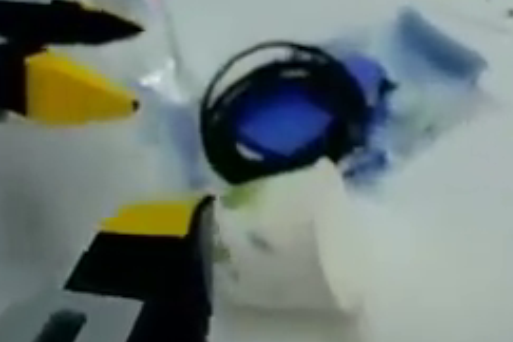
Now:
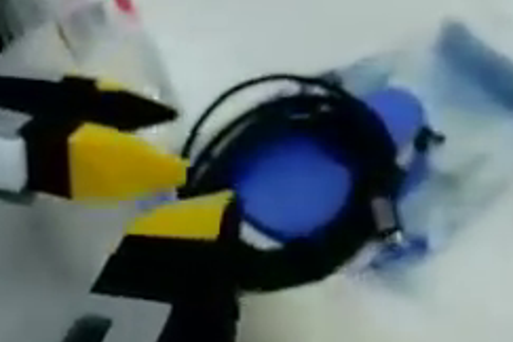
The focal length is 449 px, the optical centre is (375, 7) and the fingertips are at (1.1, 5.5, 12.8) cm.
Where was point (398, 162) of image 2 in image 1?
[365, 99]
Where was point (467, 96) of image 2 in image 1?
[417, 61]
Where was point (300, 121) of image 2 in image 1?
[292, 77]
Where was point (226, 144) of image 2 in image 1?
[235, 96]
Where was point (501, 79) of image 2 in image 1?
[443, 51]
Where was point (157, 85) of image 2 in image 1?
[171, 51]
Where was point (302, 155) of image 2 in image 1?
[294, 99]
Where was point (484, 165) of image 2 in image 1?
[427, 108]
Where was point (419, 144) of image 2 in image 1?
[380, 90]
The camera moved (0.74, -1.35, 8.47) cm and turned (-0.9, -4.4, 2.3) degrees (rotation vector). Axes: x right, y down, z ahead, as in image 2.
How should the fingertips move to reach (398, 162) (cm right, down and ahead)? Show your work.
Match in image 1: (365, 99)
Lens distortion: small
With the camera's turn undone = (365, 99) rotated by (0.9, 4.4, -2.3) degrees = (403, 91)
Shift in y = 91 - 162 = -71 px
Pixels from centre = 91 - 7 = 84 px
Depth = (focal length × move down - pixels from centre × move ahead) / shift = (449 × (-1.35) - 84 × 8.47) / (-71) = (-606.15 - 711.48) / (-71) = -1317.63 / (-71) = 18.6 cm
Right of the camera ≈ 1.0 cm
Down from the camera ≈ 6.7 cm
Offset = (right, down, depth) - fingertips = (1.0, 6.7, 18.6) - (1.1, 5.5, 12.8) = (-0.1, 1.2, 5.8) cm
Would closing now pinch that exact spot? no
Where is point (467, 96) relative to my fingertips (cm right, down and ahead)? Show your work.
Match in image 1: (417, 61)
Lens distortion: small
With the camera's turn undone = (417, 61) rotated by (0.9, 4.4, -2.3) degrees = (454, 52)
Shift in y = 52 - 96 = -44 px
Pixels from centre = 52 - 7 = 45 px
Depth = (focal length × move down - pixels from centre × move ahead) / shift = (449 × (-1.35) - 45 × 8.47) / (-44) = (-606.15 - 381.15) / (-44) = -987.3 / (-44) = 22.4 cm
Right of the camera ≈ 4.7 cm
Down from the camera ≈ 4.6 cm
Offset = (right, down, depth) - fingertips = (4.7, 4.6, 22.4) - (1.1, 5.5, 12.8) = (3.6, -0.9, 9.6) cm
Would closing now pinch that exact spot? no
